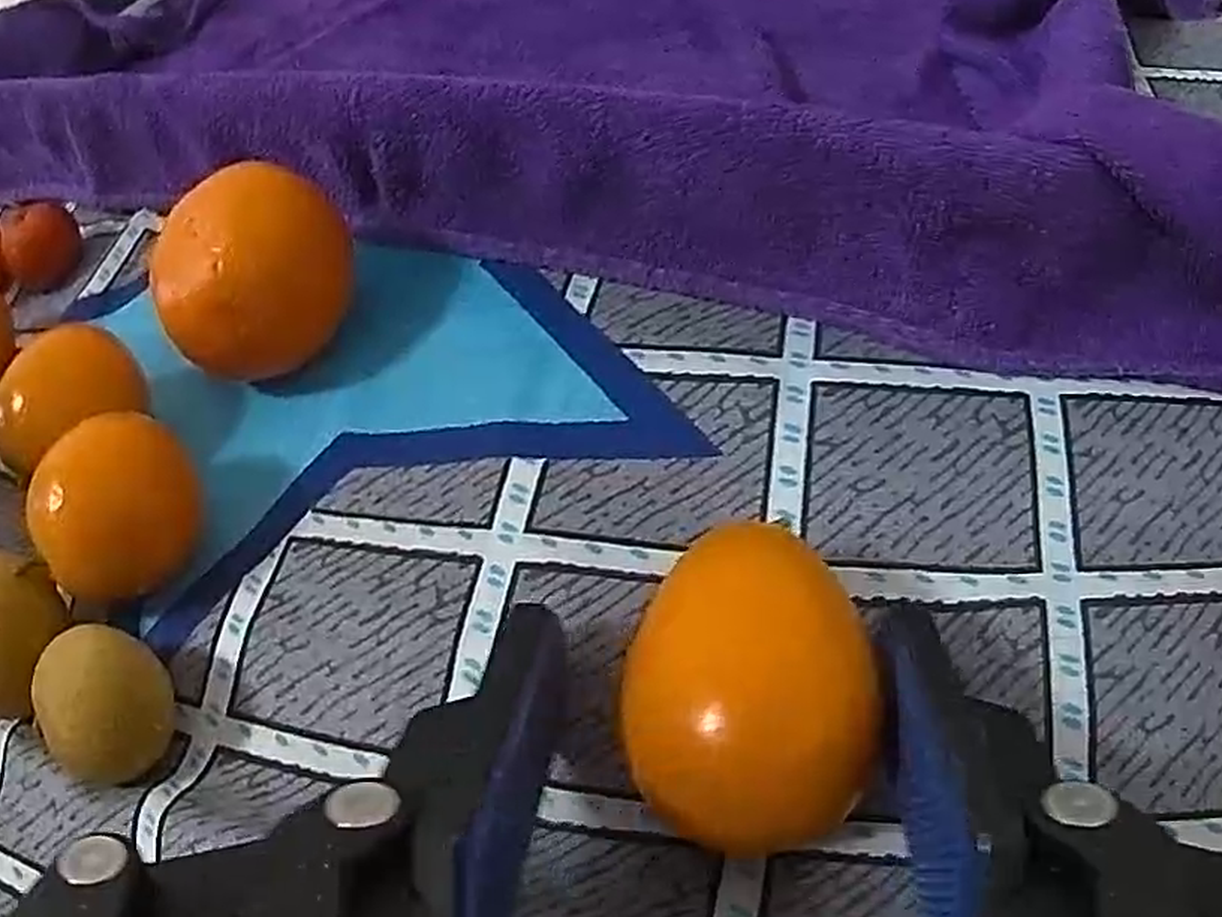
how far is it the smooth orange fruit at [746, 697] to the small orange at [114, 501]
approx. 103 mm

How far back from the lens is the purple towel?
approx. 218 mm

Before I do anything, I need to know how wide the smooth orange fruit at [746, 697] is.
approx. 29 mm

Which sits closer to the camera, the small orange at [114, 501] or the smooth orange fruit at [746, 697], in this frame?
the smooth orange fruit

